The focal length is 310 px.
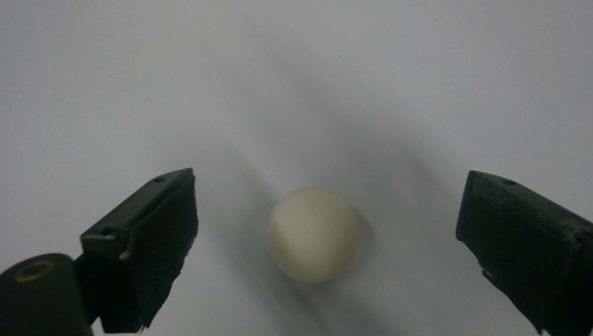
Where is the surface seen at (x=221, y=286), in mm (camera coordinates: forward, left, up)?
(147, 36, -57)

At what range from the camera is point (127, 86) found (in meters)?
0.17

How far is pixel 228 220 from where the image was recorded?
155mm

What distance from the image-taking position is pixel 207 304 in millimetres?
144

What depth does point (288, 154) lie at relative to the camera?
0.17 meters

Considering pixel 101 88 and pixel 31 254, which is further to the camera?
pixel 101 88

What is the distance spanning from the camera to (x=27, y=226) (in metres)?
0.15

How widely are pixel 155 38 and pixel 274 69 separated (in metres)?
0.07

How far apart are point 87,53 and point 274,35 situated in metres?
0.11

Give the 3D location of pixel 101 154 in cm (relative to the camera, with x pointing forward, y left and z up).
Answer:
(16.1, 10.3, 0.7)

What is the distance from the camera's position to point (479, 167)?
17.2 centimetres

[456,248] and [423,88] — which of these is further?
[423,88]

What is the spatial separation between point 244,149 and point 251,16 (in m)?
0.09

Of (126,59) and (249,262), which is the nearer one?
(249,262)

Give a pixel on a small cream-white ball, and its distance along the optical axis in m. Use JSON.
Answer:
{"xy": [313, 235], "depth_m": 0.122}

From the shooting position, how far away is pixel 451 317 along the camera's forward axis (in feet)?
0.49

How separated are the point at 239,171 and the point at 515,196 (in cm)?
12.3

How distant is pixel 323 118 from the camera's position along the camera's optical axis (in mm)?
175
